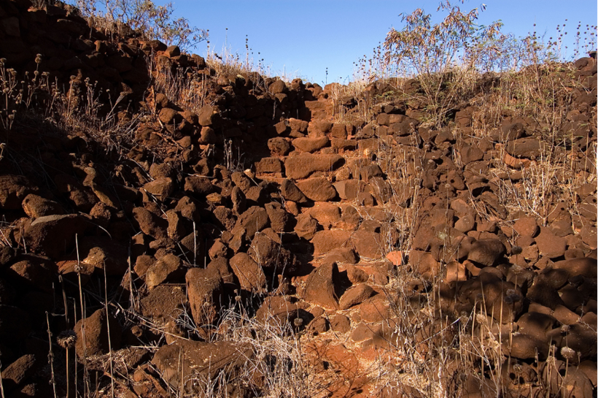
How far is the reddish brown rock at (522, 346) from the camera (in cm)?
285.2
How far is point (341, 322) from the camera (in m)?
3.70
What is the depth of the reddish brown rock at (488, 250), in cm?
399.8
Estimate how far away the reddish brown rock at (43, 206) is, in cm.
386.1
